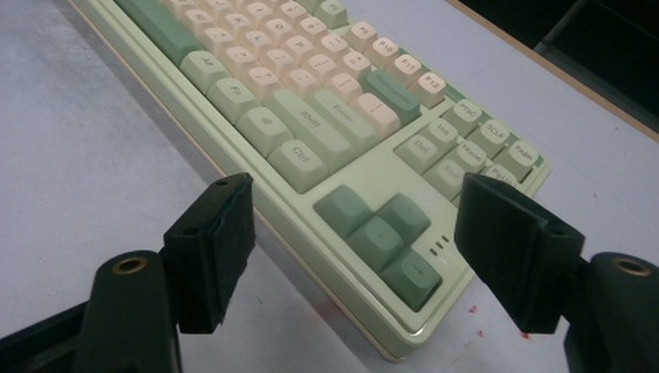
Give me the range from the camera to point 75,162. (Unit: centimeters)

14.5 centimeters

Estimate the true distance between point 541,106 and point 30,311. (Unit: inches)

14.9 inches

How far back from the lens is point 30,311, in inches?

4.3 inches

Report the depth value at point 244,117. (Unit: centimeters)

15.3 centimeters

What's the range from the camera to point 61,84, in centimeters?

16.7 centimeters

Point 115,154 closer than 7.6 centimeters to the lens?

No

